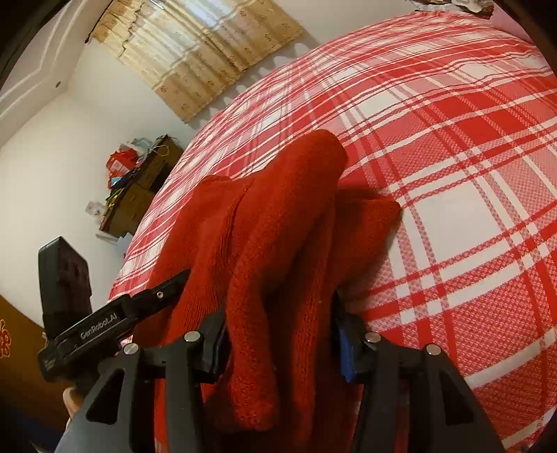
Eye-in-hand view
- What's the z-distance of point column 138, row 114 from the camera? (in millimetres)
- The depth is 1705 millimetres.
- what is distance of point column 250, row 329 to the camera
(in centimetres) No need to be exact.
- 8 centimetres.
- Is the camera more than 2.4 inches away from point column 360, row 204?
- yep
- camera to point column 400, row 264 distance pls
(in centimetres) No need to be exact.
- 9 centimetres, roughly.
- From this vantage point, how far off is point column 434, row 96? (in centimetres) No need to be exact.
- The depth is 13 centimetres.
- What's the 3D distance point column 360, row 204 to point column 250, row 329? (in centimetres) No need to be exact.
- About 9 centimetres, straight-line.
